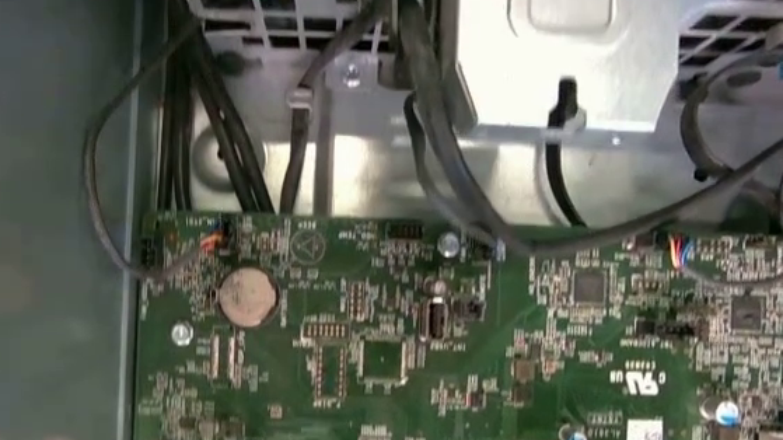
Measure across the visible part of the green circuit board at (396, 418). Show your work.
Actual span ≈ 22.5 cm
Edges: (136, 408), (756, 433)
Span in the image = √((756 − 136)² + (433 − 408)²) = 621 px
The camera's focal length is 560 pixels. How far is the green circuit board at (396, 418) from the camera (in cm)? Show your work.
Distance = focal length × actual span ÷ span in the image = 560 × 22.5 ÷ 621 = 20.3 cm
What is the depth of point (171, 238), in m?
0.200
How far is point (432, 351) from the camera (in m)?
0.200
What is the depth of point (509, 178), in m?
0.214
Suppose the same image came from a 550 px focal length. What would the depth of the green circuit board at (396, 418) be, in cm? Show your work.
Distance = focal length × actual span ÷ span in the image = 550 × 22.5 ÷ 621 = 19.9 cm
